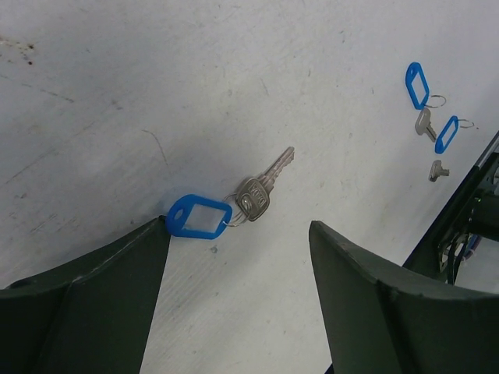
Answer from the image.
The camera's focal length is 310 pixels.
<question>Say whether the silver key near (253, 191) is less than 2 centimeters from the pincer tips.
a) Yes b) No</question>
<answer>b</answer>
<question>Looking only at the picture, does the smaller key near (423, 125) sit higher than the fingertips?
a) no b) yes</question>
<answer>b</answer>
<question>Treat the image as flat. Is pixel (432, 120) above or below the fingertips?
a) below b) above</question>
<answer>b</answer>
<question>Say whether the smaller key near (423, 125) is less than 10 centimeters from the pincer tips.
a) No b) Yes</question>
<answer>a</answer>
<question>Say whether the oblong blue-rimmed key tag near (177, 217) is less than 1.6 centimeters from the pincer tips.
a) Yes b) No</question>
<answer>b</answer>
